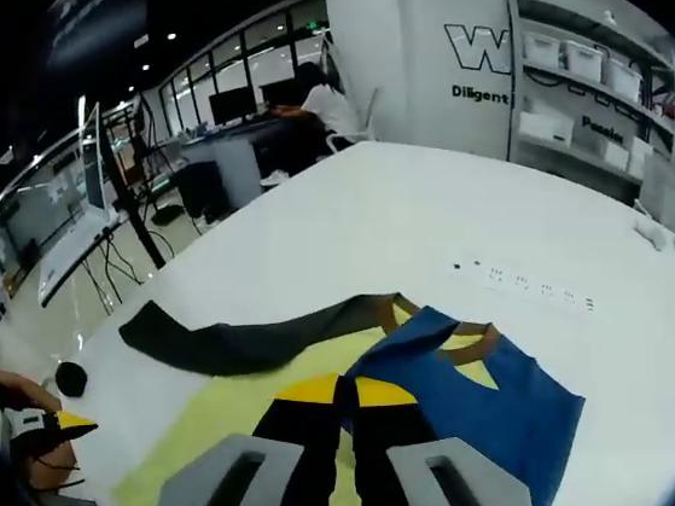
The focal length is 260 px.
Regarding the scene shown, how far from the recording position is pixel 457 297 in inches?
11.42

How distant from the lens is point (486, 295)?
0.285 m

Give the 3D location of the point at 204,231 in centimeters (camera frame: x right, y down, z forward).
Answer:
(-123.3, -20.7, 213.9)

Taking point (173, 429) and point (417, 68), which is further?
point (417, 68)

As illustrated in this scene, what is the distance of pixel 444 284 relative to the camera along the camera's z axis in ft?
1.021

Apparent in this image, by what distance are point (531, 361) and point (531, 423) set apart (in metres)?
0.071

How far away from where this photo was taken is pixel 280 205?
552mm

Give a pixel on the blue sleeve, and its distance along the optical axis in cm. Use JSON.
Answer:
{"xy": [484, 399], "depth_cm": 18.0}

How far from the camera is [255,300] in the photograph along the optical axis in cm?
33.2

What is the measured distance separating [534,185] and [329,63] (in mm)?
2101

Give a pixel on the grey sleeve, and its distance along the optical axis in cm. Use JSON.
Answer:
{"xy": [244, 337], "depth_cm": 25.1}

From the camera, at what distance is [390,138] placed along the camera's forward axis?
222.9 centimetres

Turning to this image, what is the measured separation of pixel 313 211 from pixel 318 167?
0.284 m

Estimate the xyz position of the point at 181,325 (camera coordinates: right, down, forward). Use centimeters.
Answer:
(-21.8, 10.0, 29.9)

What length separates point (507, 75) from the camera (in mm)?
1424

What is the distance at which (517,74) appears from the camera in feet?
3.366

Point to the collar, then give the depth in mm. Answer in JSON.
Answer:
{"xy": [473, 341], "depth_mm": 232}

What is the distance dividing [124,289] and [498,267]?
2445 millimetres

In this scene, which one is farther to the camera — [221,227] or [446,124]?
[446,124]

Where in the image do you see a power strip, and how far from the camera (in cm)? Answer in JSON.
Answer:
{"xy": [534, 290], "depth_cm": 27.3}
